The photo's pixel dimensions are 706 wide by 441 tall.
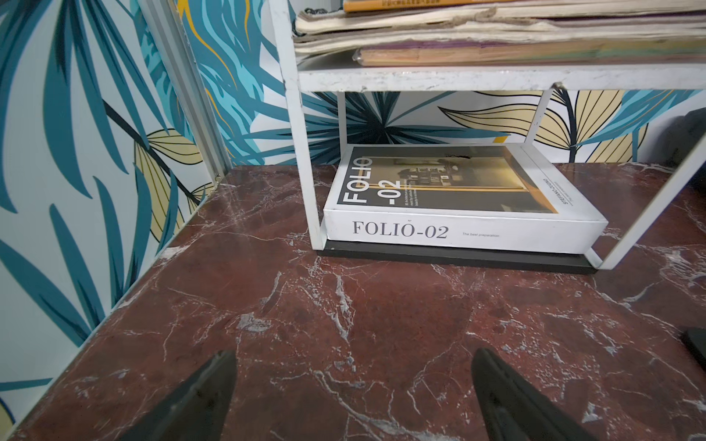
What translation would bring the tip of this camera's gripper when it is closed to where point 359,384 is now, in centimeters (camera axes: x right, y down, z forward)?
(0.5, 6.6, 9.1)

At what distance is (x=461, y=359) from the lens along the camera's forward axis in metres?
0.197

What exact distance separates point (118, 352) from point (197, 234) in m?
0.139

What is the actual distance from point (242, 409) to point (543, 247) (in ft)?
0.987

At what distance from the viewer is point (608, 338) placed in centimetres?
20.6

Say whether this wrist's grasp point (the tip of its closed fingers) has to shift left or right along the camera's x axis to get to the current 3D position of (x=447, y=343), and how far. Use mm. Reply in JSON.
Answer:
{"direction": "right", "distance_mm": 79}

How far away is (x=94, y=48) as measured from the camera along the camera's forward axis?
276 mm

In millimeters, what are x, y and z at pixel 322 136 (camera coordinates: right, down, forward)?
(-55, -143, 456)

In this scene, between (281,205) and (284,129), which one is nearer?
(281,205)

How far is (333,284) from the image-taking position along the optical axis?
25.3 centimetres

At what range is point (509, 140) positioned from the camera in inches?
17.56

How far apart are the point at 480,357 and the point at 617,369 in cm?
19.4

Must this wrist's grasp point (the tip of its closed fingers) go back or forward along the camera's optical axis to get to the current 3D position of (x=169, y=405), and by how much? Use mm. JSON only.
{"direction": "back", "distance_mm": 29}

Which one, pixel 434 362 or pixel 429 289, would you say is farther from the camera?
pixel 429 289

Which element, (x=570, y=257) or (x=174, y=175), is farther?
(x=174, y=175)

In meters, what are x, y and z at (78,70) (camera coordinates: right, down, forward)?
(-0.289, -0.147, 0.260)

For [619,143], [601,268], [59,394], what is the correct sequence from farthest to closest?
[619,143] > [601,268] > [59,394]

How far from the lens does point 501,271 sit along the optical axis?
0.257 m

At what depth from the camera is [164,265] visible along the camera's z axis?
28.1cm

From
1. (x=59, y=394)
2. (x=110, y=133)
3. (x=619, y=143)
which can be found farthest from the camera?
(x=619, y=143)

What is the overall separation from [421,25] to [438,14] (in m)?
0.010

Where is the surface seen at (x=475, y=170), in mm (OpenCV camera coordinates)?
(154, -58, 311)

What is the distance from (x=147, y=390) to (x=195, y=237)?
0.168 m

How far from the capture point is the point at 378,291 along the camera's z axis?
0.246 metres

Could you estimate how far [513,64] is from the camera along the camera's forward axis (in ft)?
0.518

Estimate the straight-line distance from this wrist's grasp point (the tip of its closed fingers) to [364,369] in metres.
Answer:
0.116

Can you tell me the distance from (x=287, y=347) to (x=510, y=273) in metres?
0.229
